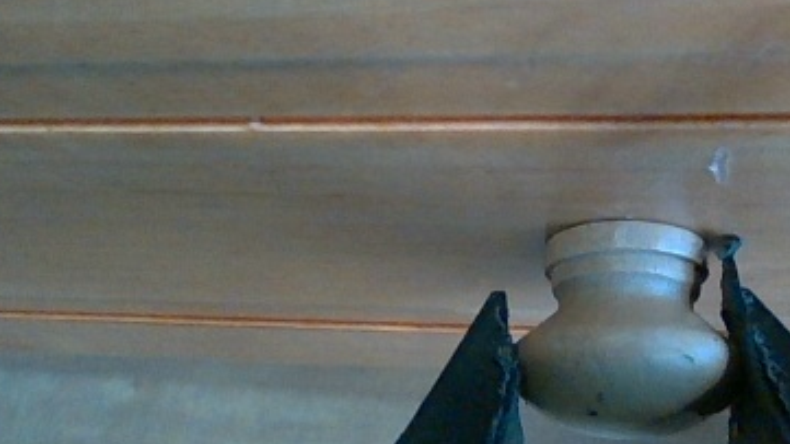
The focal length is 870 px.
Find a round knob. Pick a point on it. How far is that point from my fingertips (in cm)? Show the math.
Where the fingertips would meet: pixel (596, 318), depth ≈ 10.0 cm
Round knob: pixel (624, 329), depth ≈ 8.4 cm
Ahead = object depth - fingertip depth = 8.4 - 10.0 = -1.6 cm
Right of the fingertips ≈ 0.1 cm
Down from the fingertips ≈ -0.2 cm
Total distance = √(ahead² + right² + down²) = √((-1.6)² + 0.1² + (-0.2)²) = 1.6 cm
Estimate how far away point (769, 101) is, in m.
0.068
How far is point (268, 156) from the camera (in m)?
0.079
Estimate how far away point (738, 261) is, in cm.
9.9
